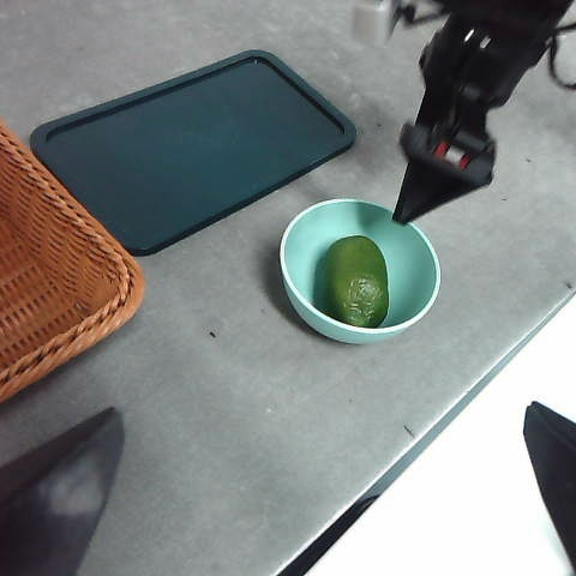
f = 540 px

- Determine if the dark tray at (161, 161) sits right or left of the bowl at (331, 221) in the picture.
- left
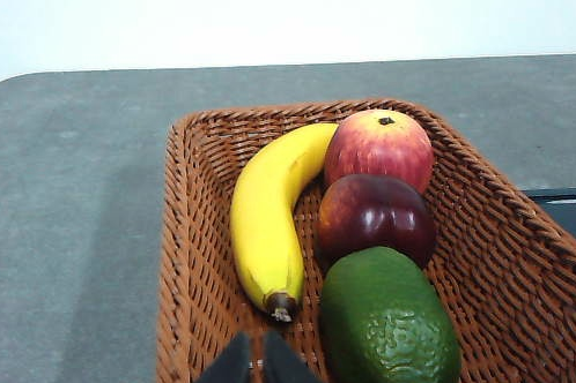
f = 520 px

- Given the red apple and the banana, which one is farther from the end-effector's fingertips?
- the red apple
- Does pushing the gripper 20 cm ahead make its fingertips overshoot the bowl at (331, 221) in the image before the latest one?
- no
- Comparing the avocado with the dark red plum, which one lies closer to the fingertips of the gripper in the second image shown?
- the avocado
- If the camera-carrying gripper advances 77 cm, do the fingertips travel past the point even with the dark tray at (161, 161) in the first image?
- yes
